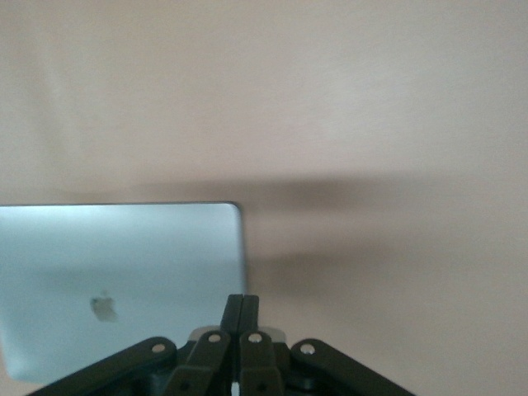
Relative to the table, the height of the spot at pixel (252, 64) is 0.0cm.
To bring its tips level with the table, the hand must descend 12.8cm.
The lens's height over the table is 27.3cm.
